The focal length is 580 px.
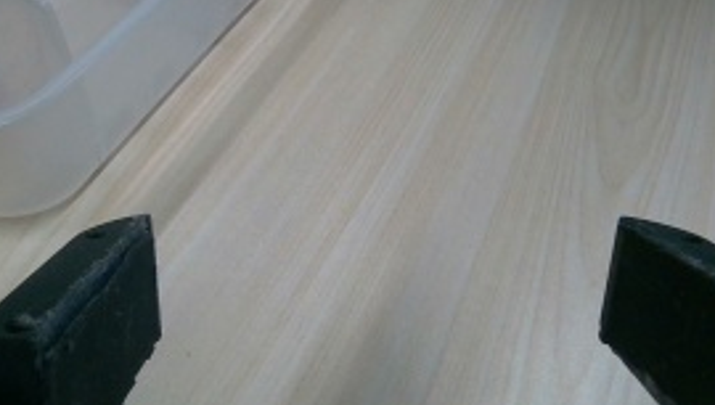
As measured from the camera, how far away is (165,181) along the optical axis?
0.609 ft

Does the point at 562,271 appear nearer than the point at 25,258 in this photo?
No

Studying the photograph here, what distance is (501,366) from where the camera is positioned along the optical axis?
6.65 inches

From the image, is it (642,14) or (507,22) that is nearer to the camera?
(507,22)

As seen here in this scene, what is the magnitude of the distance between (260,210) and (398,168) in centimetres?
5.2

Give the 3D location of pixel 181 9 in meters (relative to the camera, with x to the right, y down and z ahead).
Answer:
(-0.054, -0.059, 0.174)

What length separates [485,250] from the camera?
192mm

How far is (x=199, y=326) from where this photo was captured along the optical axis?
0.525 ft

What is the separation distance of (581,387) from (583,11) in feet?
0.62

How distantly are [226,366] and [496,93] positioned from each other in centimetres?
15.1

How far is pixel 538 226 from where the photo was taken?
0.660 ft

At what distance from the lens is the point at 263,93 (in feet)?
0.70

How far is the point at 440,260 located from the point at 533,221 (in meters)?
0.04

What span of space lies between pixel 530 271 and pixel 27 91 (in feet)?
0.53

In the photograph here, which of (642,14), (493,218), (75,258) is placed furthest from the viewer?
(642,14)

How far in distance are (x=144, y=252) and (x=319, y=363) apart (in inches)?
3.41

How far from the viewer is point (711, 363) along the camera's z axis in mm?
76

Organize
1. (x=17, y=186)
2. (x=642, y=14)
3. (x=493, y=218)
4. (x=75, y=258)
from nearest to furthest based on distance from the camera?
(x=75, y=258), (x=17, y=186), (x=493, y=218), (x=642, y=14)

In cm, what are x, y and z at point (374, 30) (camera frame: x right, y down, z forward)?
(0.7, -7.3, 24.7)

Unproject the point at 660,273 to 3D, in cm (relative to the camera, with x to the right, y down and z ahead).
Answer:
(4.4, 1.0, 8.5)

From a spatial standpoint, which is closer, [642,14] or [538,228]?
[538,228]

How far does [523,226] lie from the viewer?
200mm

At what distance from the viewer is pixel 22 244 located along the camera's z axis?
0.539 ft
